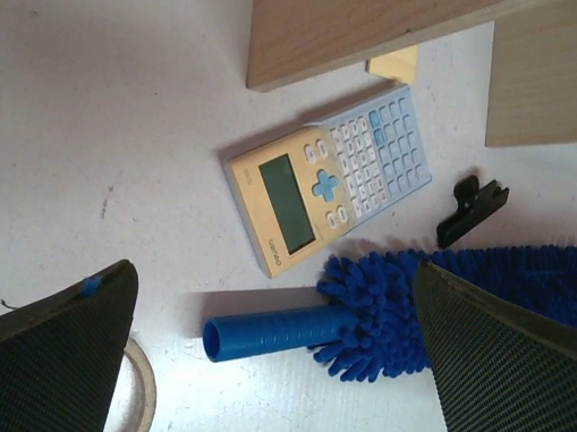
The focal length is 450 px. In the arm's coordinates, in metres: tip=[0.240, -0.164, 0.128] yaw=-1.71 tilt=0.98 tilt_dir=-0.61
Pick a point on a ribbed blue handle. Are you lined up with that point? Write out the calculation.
Ribbed blue handle: pixel (231, 337)
Spot straight below the gripper: (156, 241)
Error right in the picture ≈ 0.032 m
Error up in the picture ≈ -0.052 m
Picture right, in the arm's axes = (cos(yaw), sin(yaw)) = (cos(-1.71), sin(-1.71)) = (-0.139, -0.990)
Picture up, in the arm's axes = (-sin(yaw), cos(yaw)) = (0.990, -0.139)
Move = error right × picture right + error up × picture up = 0.032 × (-0.139, -0.990) + (-0.052) × (0.990, -0.139) = (-0.056, -0.024) m
Goal = tip + move = (0.240, -0.164) + (-0.056, -0.024) = (0.184, -0.188) m
Distance to move = √((-0.056)² + (-0.024)²) = 0.061 m
Lined up (within 0.02 m)? 0.061 ≥ 0.02, so no
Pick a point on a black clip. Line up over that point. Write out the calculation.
Black clip: pixel (476, 203)
Spot straight below the gripper: (156, 241)
Error right in the picture ≈ 0.272 m
Error up in the picture ≈ 0.019 m
Picture right, in the arm's axes = (cos(yaw), sin(yaw)) = (cos(-1.71), sin(-1.71)) = (-0.139, -0.990)
Picture up, in the arm's axes = (-sin(yaw), cos(yaw)) = (0.990, -0.139)
Move = error right × picture right + error up × picture up = 0.272 × (-0.139, -0.990) + 0.019 × (0.990, -0.139) = (-0.019, -0.272) m
Goal = tip + move = (0.240, -0.164) + (-0.019, -0.272) = (0.221, -0.436) m
Distance to move = √((-0.019)² + (-0.272)²) = 0.273 m
Already lined up (within 0.02 m)? 0.273 ≥ 0.02, so no
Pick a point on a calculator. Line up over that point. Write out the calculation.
Calculator: pixel (305, 188)
Spot straight below the gripper: (156, 241)
Error right in the picture ≈ 0.091 m
Error up in the picture ≈ 0.030 m
Picture right, in the arm's axes = (cos(yaw), sin(yaw)) = (cos(-1.71), sin(-1.71)) = (-0.139, -0.990)
Picture up, in the arm's axes = (-sin(yaw), cos(yaw)) = (0.990, -0.139)
Move = error right × picture right + error up × picture up = 0.091 × (-0.139, -0.990) + 0.030 × (0.990, -0.139) = (0.017, -0.094) m
Goal = tip + move = (0.240, -0.164) + (0.017, -0.094) = (0.257, -0.258) m
Distance to move = √(0.017² + (-0.094)²) = 0.096 m
Already lined up (within 0.02 m)? 0.096 ≥ 0.02, so no
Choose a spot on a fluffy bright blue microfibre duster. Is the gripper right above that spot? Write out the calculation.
Fluffy bright blue microfibre duster: pixel (571, 286)
Spot straight below the gripper: (156, 241)
Error right in the picture ≈ 0.403 m
Error up in the picture ≈ -0.065 m
Picture right, in the arm's axes = (cos(yaw), sin(yaw)) = (cos(-1.71), sin(-1.71)) = (-0.139, -0.990)
Picture up, in the arm's axes = (-sin(yaw), cos(yaw)) = (0.990, -0.139)
Move = error right × picture right + error up × picture up = 0.403 × (-0.139, -0.990) + (-0.065) × (0.990, -0.139) = (-0.120, -0.390) m
Goal = tip + move = (0.240, -0.164) + (-0.120, -0.390) = (0.120, -0.554) m
Distance to move = √((-0.120)² + (-0.390)²) = 0.408 m
Lined up (within 0.02 m)? 0.408 ≥ 0.02, so no
